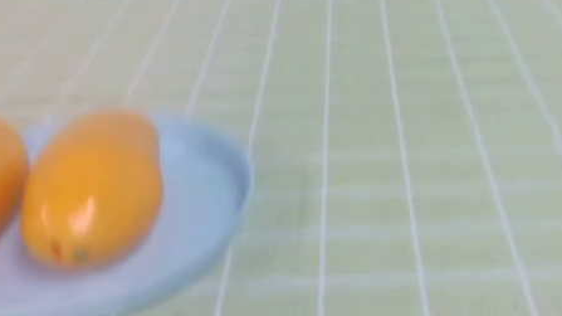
<question>If the picture stays fixed, which way must the frame move to put the mango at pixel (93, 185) in the centre, right or left?</question>
<answer>left</answer>
<question>Turning the photo upside down by spinning it 180 degrees, on which side would the mango appear, left or right?</question>
<answer>right</answer>
<question>If you were aiming the camera, would you swing it left or right to put the blue plate at pixel (4, 292) dead centre?</question>
<answer>left</answer>
<question>If the camera were level and pointing due south, would the blue plate at pixel (4, 292) be toward the west or east?</question>
<answer>east</answer>
